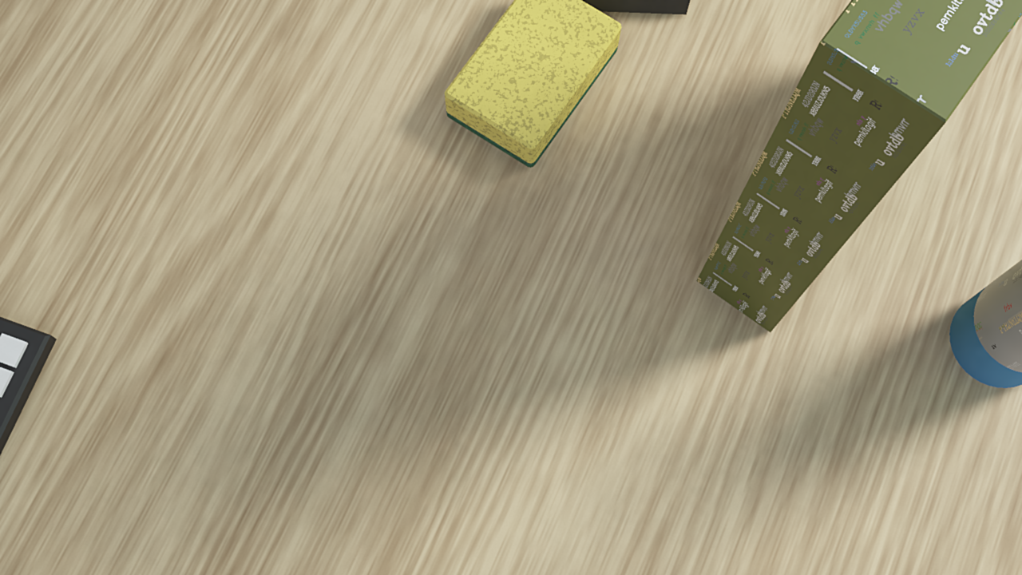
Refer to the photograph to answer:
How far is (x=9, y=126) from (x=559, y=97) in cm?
35.6

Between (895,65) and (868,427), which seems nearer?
(895,65)

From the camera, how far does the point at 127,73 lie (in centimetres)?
77.8

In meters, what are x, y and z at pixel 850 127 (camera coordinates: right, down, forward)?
(0.138, -0.065, 0.481)

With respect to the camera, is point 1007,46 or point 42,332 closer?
point 42,332

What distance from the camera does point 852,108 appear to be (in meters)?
0.47

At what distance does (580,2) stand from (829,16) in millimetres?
172

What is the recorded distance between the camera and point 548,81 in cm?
74.1

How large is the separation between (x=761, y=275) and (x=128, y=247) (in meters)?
0.39

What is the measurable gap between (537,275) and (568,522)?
0.502 feet

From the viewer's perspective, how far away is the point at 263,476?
70.2cm

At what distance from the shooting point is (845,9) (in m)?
0.45

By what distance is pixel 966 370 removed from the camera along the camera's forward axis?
720 mm

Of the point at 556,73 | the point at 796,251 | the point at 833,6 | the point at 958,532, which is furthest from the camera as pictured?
the point at 833,6

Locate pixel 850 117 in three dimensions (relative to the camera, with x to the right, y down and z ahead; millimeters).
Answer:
(136, -68, 475)

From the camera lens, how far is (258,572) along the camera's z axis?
685mm

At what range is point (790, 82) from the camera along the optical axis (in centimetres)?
77.8
